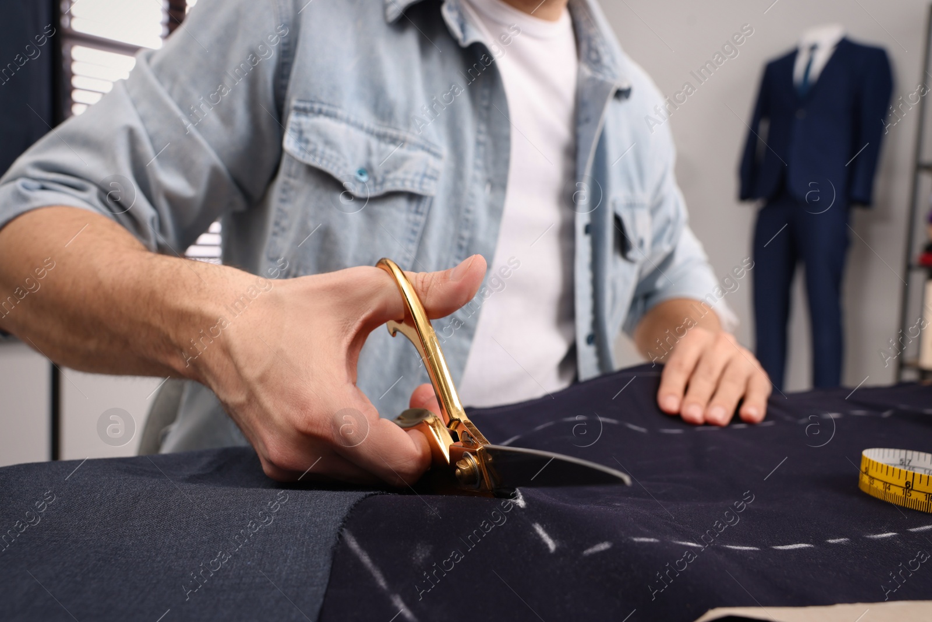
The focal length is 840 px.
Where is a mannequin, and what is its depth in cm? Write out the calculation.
Location: (810, 183)
Endpoints: (782, 385), (832, 24)
Size in the image = √((832 - 782)² + (385 - 24)²) = 364 px
Real size ≈ 100.7 cm
Depth = focal length · real size / size in the image = 840 · 100.7 / 364 = 232.4 cm
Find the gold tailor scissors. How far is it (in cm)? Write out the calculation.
Location: (464, 438)
Endpoints: (377, 264), (529, 486)
Size in the image = √((529 - 377)² + (486 - 264)²) = 269 px
Real size ≈ 18.6 cm
Depth = focal length · real size / size in the image = 840 · 18.6 / 269 = 58.1 cm
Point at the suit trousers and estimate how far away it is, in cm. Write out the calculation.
Location: (822, 281)
Endpoints: (800, 201), (813, 384)
Size in the image = √((813 - 800)² + (384 - 201)²) = 183 px
Real size ≈ 51.2 cm
Depth = focal length · real size / size in the image = 840 · 51.2 / 183 = 235.0 cm
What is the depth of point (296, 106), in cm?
86.7
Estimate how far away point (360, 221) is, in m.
0.899
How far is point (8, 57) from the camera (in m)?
1.389
